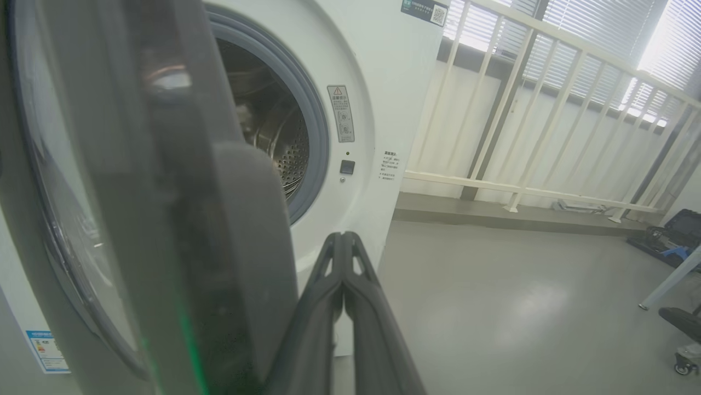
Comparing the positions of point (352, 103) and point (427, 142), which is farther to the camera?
point (427, 142)

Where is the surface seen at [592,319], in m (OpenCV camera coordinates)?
(0.909, 0.406, 0.986)

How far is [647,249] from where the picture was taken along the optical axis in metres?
1.774

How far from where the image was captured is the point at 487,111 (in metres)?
1.481

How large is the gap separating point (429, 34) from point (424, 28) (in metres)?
0.011

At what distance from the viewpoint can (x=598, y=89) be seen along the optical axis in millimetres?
1475

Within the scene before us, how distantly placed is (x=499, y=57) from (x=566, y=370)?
1376 millimetres

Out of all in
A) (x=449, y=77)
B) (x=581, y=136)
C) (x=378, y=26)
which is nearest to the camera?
(x=378, y=26)

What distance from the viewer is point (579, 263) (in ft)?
4.541

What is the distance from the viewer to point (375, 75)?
373mm

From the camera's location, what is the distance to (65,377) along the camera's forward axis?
1.563ft

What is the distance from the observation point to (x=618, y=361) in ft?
2.662

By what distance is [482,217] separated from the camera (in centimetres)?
158.3

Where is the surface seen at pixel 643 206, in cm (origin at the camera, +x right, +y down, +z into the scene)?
(227.8, -4.9, 200.8)

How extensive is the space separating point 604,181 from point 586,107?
63.9 centimetres

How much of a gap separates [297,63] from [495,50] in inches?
53.32

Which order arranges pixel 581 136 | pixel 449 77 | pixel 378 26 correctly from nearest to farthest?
pixel 378 26 → pixel 449 77 → pixel 581 136

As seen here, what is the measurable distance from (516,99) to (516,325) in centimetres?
118.7

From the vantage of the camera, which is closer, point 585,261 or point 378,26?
point 378,26

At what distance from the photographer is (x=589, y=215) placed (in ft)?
6.275

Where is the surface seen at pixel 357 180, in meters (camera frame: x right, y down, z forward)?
(0.010, -0.053, 0.453)

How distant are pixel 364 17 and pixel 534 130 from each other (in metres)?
1.593

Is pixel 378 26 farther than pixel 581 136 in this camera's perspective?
No
